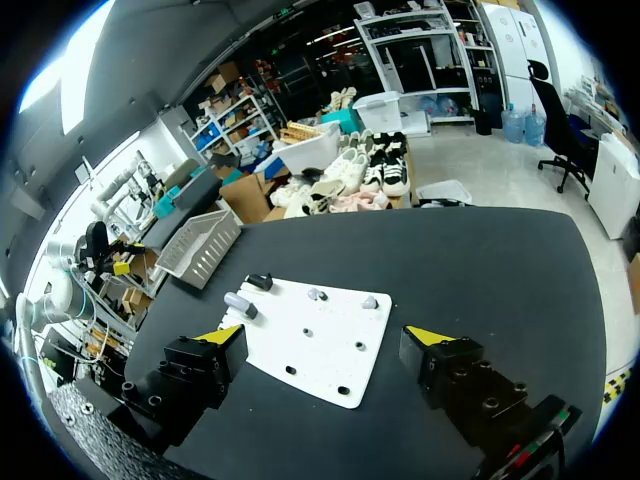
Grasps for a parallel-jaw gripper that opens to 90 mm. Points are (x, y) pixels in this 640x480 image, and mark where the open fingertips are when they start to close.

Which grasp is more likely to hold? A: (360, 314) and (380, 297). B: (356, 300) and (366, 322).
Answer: A

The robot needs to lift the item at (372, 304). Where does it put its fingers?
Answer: [[369, 317], [372, 293]]

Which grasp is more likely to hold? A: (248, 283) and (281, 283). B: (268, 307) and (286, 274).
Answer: A

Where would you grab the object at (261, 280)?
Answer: [[253, 295], [263, 274]]

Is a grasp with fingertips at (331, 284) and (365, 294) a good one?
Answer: No

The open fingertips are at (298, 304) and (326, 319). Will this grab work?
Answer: No

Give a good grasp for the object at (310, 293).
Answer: [[314, 308], [325, 289]]

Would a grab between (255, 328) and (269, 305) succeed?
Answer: No

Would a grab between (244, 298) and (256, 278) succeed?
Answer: No

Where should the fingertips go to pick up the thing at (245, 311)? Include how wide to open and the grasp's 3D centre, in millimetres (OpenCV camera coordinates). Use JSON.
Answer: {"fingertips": [[238, 319], [250, 297]], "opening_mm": 45, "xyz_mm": [-138, 100, 338]}

